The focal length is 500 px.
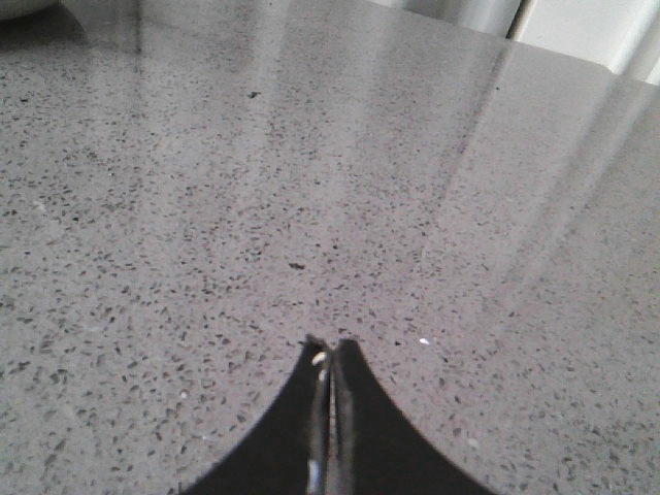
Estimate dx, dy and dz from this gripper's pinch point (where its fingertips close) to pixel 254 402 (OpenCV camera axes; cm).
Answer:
(-2.4, 1.7, 3.1)

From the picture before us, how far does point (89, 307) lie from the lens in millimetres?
161

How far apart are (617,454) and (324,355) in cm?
12.1

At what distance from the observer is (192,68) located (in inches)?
12.73

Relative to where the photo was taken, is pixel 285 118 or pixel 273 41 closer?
pixel 285 118

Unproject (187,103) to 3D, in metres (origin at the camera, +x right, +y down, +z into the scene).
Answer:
(-0.083, -0.075, 0.285)

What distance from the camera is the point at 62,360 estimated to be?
14.5cm

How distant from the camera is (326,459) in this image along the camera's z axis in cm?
9.0

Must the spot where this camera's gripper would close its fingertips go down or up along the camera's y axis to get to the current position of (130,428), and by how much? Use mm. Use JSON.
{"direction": "down", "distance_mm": 19}

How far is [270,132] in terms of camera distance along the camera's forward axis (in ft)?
0.924

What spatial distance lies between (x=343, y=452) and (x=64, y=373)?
0.104m

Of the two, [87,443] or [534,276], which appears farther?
[534,276]

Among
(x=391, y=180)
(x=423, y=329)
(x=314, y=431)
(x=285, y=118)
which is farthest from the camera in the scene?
(x=285, y=118)

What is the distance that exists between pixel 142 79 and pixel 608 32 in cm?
53.9

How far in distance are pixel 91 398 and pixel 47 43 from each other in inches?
9.86

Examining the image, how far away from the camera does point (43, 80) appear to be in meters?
0.267

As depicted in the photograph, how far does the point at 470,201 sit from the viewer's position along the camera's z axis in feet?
0.896

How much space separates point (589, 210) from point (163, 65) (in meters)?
0.272

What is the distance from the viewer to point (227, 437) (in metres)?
0.138

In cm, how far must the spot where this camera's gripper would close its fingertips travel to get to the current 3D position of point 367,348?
5.9

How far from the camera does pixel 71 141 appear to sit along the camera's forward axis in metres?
0.230

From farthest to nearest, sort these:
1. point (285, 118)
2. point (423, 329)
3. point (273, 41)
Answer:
point (273, 41) > point (285, 118) > point (423, 329)

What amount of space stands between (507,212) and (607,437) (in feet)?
0.431

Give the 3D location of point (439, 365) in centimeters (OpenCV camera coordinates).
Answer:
(3.7, 4.5, 17.7)

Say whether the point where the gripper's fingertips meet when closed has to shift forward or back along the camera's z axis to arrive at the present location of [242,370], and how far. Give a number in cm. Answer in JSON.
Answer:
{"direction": "forward", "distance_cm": 3.9}

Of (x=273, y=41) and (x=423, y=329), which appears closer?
(x=423, y=329)

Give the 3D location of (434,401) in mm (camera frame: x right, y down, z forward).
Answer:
(32, 53, 164)
